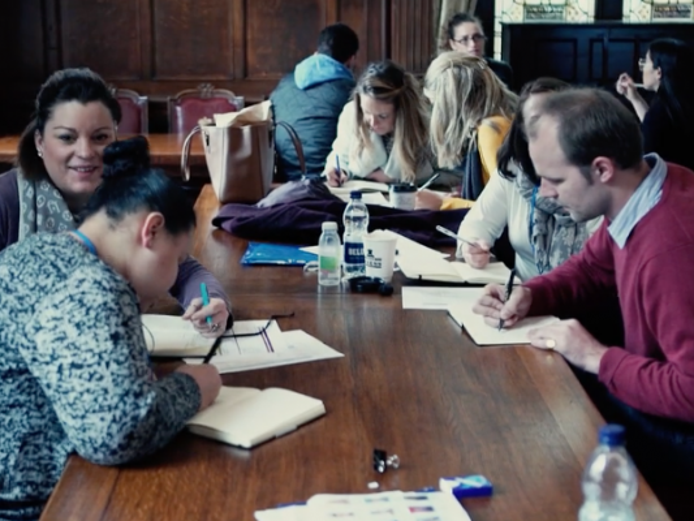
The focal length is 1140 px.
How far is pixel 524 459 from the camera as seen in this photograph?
175cm

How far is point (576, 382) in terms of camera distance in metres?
2.10

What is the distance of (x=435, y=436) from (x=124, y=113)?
514 cm

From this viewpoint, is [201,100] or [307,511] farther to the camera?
[201,100]

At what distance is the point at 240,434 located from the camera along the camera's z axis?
1787 mm

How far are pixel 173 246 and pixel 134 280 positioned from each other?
0.08 meters

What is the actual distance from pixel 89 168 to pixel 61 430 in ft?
3.34

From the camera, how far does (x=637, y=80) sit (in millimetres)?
7218

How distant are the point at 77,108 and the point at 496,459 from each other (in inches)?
56.1

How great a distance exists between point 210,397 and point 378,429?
284 mm

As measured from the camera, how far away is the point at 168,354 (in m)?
2.25

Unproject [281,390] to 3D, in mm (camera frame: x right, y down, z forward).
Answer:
(-114, 227, 1994)

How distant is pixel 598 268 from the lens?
8.84ft

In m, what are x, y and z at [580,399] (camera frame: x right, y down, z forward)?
(0.41, 0.24, 2.01)

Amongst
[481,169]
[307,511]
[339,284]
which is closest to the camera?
[307,511]

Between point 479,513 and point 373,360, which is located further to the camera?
point 373,360

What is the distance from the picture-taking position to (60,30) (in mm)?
6943

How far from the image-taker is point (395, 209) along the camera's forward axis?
3.47 meters

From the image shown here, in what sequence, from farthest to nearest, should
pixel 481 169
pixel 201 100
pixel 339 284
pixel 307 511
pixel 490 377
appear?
pixel 201 100
pixel 481 169
pixel 339 284
pixel 490 377
pixel 307 511

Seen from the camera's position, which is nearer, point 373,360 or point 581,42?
point 373,360

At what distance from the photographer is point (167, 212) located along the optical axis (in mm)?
1794

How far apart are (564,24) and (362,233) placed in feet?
15.2

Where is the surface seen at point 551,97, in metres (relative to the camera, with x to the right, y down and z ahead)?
(0.41, -0.33, 2.31)
